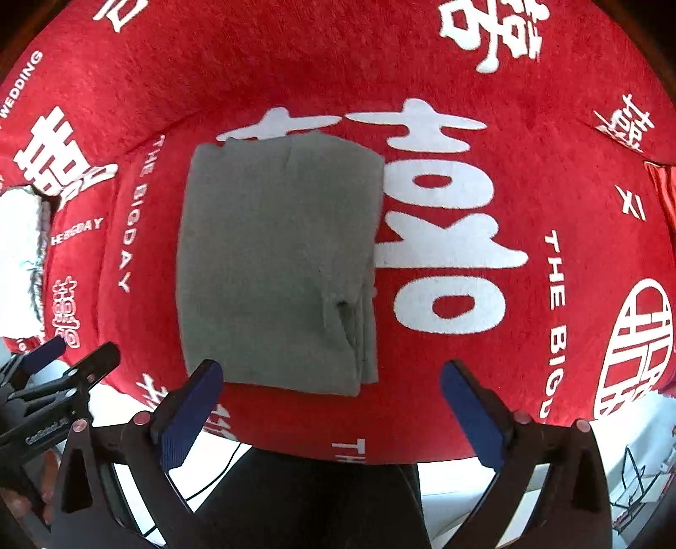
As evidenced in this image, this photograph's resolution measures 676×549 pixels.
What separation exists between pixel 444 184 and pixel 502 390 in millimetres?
239

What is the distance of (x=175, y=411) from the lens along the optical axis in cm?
7.3

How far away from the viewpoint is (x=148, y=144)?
36.4cm

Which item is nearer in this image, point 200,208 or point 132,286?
point 200,208

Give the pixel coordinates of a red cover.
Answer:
(486, 76)

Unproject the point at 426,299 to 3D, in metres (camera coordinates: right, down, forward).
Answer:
(0.092, 0.011, 0.243)

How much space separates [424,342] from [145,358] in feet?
1.25

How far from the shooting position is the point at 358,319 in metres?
0.22

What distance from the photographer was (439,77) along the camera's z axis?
23.1 cm

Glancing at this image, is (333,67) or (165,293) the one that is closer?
(333,67)

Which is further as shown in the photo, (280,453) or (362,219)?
(280,453)

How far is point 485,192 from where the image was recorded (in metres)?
0.24

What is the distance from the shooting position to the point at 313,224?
0.725 ft

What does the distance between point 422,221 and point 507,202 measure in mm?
116

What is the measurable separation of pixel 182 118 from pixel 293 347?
39.8 cm

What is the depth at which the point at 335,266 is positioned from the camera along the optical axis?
0.21 m

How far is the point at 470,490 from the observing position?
2.380 ft

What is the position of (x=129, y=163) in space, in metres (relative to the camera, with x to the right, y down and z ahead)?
(-0.434, -0.265, 0.382)
